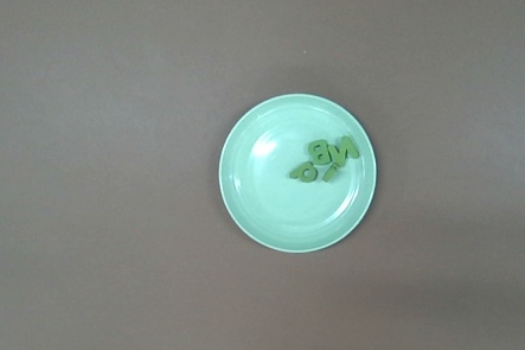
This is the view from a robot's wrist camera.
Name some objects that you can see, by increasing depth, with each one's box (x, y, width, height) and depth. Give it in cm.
1. green letter: [328, 135, 31, 32], 58.6 cm
2. green letter: [308, 140, 23, 25], 59.0 cm
3. green letter: [289, 161, 29, 22], 59.8 cm
4. mint green plate: [219, 94, 158, 159], 61.3 cm

